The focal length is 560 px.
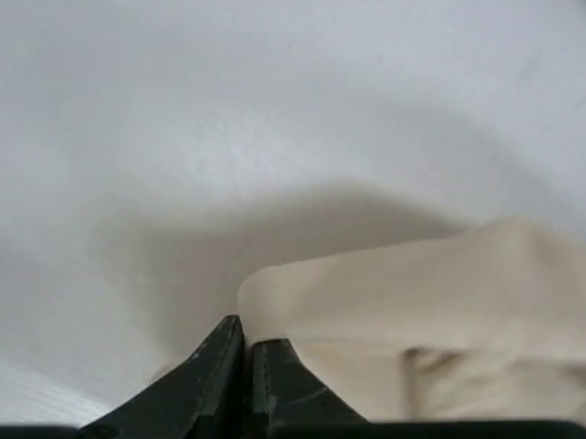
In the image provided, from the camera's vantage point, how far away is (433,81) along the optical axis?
312 millimetres

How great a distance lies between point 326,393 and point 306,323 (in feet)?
0.401

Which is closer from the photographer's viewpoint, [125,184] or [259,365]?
[259,365]

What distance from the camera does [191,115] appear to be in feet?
0.853

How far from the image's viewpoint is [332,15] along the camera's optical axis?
28.5 centimetres

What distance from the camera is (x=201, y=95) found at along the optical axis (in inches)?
10.29

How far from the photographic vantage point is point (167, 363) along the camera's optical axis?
0.261 m

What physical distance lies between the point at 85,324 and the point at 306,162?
0.428 ft

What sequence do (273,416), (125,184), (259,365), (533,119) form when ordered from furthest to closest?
(533,119) → (125,184) → (259,365) → (273,416)

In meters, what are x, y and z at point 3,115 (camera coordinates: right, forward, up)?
(-0.118, 0.229, 0.042)

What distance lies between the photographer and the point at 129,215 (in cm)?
25.1

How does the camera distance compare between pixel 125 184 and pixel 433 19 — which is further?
pixel 433 19

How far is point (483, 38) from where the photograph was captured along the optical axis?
32.3 centimetres

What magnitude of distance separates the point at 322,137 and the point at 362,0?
0.071 meters

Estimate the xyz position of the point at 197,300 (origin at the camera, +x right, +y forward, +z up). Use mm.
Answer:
(-45, 265, -39)

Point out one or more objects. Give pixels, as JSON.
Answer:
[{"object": "cloth", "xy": [507, 304]}]

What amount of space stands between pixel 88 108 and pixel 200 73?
2.06 inches

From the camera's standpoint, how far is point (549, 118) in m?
0.348
